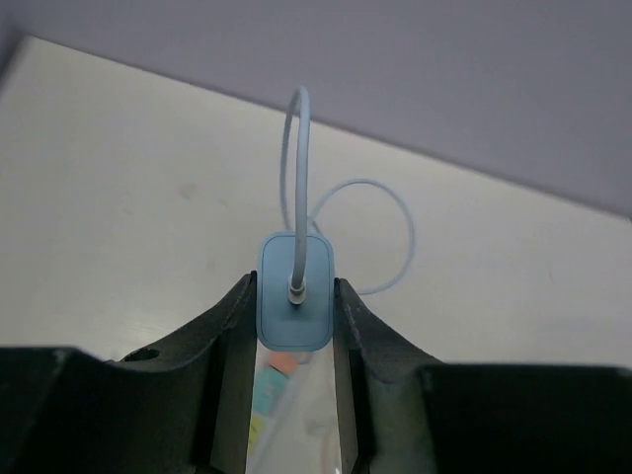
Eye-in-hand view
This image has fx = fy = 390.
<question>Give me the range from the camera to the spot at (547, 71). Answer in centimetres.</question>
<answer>49.5 centimetres</answer>
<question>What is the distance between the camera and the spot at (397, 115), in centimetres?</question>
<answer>59.6 centimetres</answer>
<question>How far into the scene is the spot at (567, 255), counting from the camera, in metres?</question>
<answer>0.686 metres</answer>
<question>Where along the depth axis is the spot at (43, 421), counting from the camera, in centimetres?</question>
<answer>3.1 centimetres</answer>
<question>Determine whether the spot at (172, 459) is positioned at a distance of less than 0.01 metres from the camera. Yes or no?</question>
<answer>no</answer>
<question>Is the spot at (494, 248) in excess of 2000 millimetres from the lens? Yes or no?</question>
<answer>no</answer>
